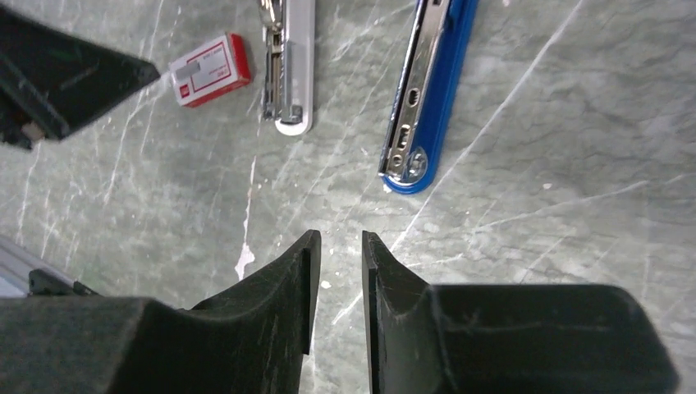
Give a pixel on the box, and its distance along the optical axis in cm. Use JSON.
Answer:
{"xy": [208, 71], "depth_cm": 28.0}

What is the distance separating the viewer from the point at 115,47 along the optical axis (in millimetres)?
345

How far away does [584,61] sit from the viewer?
190 mm

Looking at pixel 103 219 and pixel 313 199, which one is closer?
pixel 313 199

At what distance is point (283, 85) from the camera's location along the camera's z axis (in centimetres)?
23.9

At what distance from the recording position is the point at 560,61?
194mm

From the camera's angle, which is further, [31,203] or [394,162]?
[31,203]

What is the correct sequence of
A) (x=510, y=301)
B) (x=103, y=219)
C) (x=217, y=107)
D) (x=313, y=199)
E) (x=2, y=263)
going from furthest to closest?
(x=2, y=263)
(x=103, y=219)
(x=217, y=107)
(x=313, y=199)
(x=510, y=301)

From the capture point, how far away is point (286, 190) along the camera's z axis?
0.284 metres

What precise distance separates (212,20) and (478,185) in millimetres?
247

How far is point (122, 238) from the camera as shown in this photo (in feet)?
1.269

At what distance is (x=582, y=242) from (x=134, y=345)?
0.748ft

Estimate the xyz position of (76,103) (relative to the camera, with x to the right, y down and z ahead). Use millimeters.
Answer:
(-169, -56, 214)

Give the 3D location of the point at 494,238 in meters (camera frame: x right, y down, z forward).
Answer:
(0.088, 0.027, 0.223)

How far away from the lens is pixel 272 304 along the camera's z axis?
0.077m

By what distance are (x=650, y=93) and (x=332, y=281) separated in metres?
0.229

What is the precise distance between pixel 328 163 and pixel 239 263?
13.0 cm

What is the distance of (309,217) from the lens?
0.916ft
